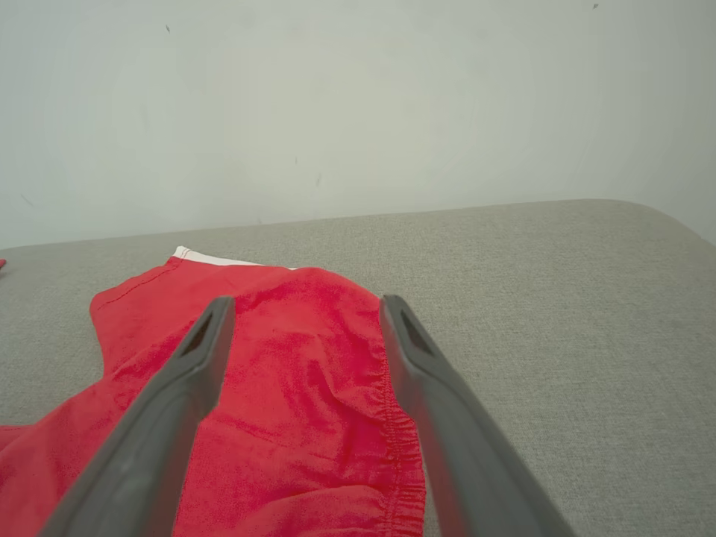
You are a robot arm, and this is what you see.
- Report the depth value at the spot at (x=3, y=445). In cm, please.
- about 20.9 cm
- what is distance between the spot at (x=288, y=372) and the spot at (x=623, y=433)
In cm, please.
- about 19.9 cm
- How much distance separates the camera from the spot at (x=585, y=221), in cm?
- about 42.3 cm
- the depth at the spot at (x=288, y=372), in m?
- about 0.238 m
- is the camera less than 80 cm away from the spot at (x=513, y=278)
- yes
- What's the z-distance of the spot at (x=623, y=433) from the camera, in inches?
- about 8.7 in
